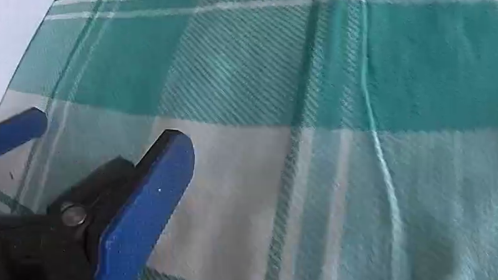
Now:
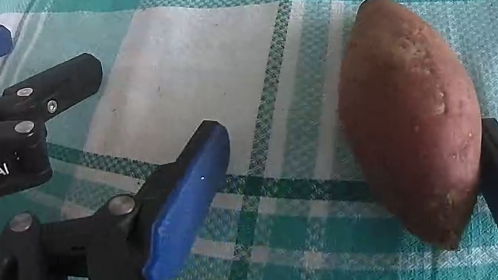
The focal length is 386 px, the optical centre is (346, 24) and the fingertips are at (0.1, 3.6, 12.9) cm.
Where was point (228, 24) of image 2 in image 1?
[241, 146]
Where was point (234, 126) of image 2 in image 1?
[249, 255]
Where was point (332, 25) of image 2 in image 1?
[341, 159]
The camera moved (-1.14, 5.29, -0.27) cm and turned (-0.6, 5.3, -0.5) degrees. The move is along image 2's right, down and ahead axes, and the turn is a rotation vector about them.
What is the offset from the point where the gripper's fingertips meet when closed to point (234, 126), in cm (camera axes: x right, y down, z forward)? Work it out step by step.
In image 1: (249, 255)
Lens distortion: too large to triangulate
Depth by eye ≈ 12.8 cm
Right of the camera ≈ -3.9 cm
Down from the camera ≈ 3.6 cm
From the fingertips = (right, down, depth) - fingertips = (-3.9, 3.6, 12.8) - (0.1, 3.6, 12.9) = (-4.0, 0.0, -0.1) cm
If I closed now, would that point be between the fingertips? maybe
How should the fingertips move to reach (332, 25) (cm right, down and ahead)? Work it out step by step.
In image 1: (341, 159)
Lens distortion: small
With the camera's turn undone = (341, 159) rotated by (0.6, -5.3, 0.5) degrees = (304, 155)
Shift in y = 155 - 25 = 130 px
Pixels from centre = 155 - 24 = 131 px
Depth = (focal length × move down - pixels from centre × move ahead) / shift = (386 × 5.29 - 131 × (-0.27)) / 130 = (2041.94 - (-35.37)) / 130 = 2077.31 / 130 = 16.0 cm
Right of the camera = (x - centre x) × depth / focal length = (332 - 346) × 16.0 / 386 = -0.6 cm
Down from the camera = (y - centre y) × depth / focal length = (25 - 24) × 16.0 / 386 = 0.0 cm
From the fingertips = (right, down, depth) - fingertips = (-0.6, 0.0, 16.0) - (0.1, 3.6, 12.9) = (-0.7, -3.6, 3.1) cm
If I closed now, would that point be between the fingertips? no
